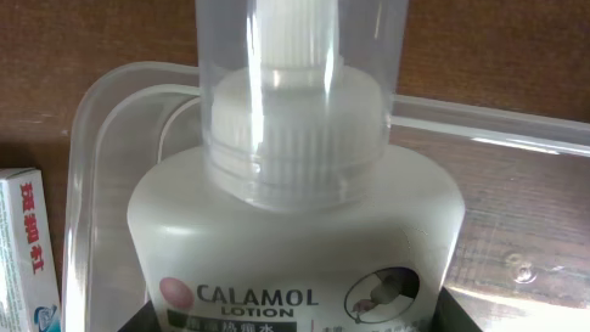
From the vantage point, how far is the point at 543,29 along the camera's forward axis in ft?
0.554

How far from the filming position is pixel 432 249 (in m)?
0.069

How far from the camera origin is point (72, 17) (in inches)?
7.15

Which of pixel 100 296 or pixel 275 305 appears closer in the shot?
pixel 275 305

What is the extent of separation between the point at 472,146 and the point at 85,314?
0.720 feet

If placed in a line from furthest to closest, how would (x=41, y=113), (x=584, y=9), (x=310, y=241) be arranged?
(x=41, y=113)
(x=584, y=9)
(x=310, y=241)

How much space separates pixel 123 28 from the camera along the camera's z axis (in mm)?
181

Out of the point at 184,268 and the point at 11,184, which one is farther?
the point at 11,184

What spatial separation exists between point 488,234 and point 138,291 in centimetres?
17.9

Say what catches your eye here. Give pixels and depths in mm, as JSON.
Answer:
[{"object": "white lotion bottle", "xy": [291, 253], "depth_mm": 63}]

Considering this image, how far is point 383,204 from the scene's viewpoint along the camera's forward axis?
0.218ft

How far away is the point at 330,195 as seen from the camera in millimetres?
67

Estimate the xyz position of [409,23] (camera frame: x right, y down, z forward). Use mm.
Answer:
(49, -61, 172)

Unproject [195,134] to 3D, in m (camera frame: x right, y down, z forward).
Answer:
(-0.048, -0.015, 0.187)

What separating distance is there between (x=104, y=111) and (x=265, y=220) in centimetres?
15.9

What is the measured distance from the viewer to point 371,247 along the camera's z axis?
65mm

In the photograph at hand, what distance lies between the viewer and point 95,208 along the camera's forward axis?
0.200 meters

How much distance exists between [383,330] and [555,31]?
0.159 meters
